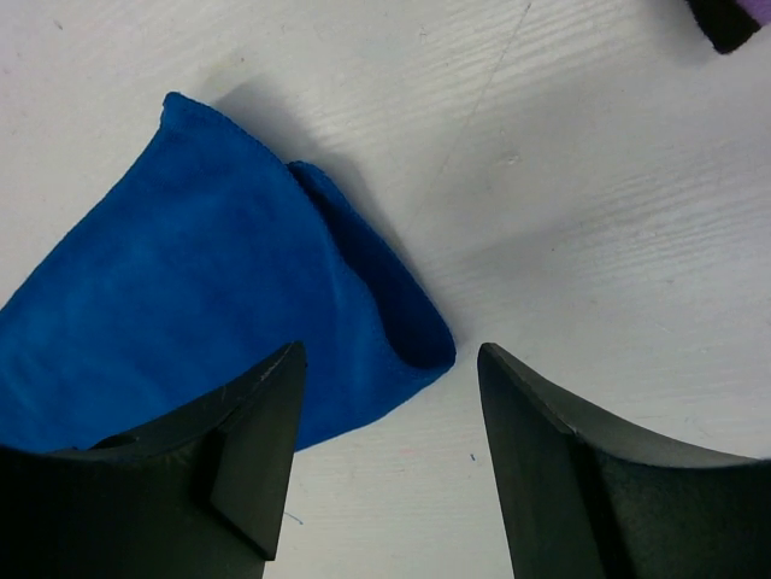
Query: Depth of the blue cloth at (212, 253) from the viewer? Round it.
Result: 9 inches
